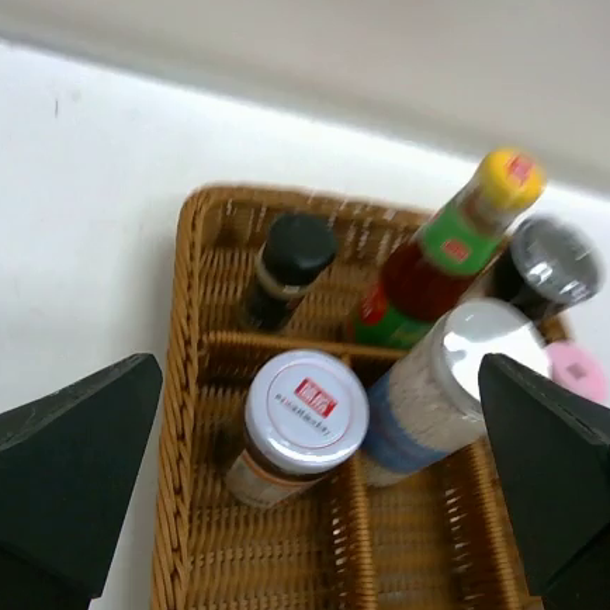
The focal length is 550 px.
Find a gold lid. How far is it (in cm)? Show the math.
Location: (510, 179)
Opposite edges: (486, 155), (533, 202)
Span in pixels = sqrt((533 - 486)**2 + (202 - 155)**2) = 66 px
True span ~ 3.2 cm
Distance from the camera = focal length * true span / span in pixels = 550 * 3.2 / 66 = 26.7 cm
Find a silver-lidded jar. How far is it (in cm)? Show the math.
Location: (546, 273)
Opposite edges: (508, 248), (590, 296)
Span in pixels = sqrt((590 - 508)**2 + (296 - 248)**2) = 95 px
True span ~ 5.8 cm
Distance from the camera = focal length * true span / span in pixels = 550 * 5.8 / 95 = 33.6 cm
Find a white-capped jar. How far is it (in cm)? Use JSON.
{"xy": [305, 406], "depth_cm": 27.1}
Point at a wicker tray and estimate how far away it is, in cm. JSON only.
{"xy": [415, 557], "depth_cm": 34.7}
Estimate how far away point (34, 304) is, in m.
0.354
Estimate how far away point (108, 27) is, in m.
0.495
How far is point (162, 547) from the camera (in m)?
0.254
